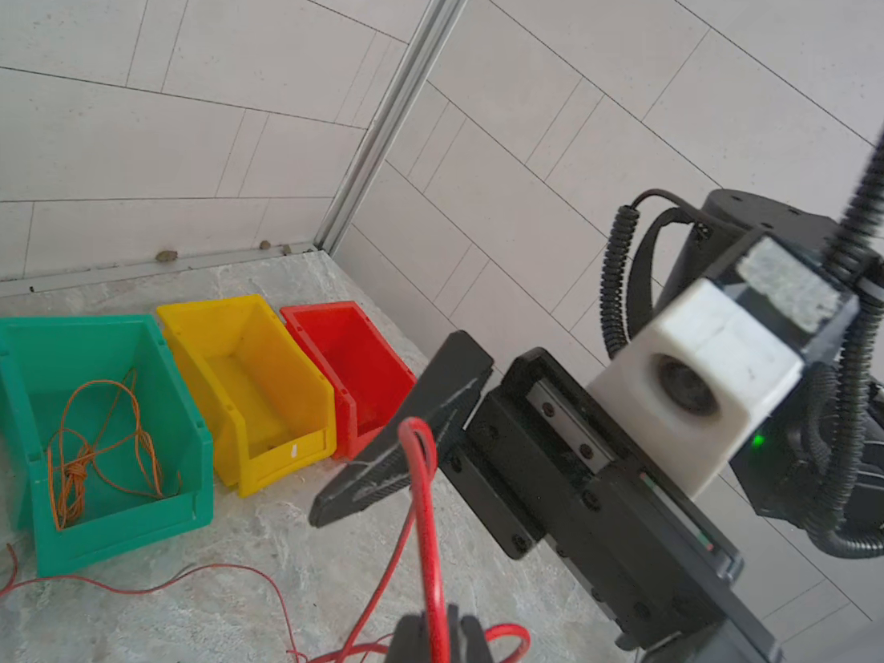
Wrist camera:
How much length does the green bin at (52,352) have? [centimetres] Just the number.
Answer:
18.1
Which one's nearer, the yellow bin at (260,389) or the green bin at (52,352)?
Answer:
green bin
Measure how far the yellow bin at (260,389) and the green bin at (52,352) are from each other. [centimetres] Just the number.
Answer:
20.0
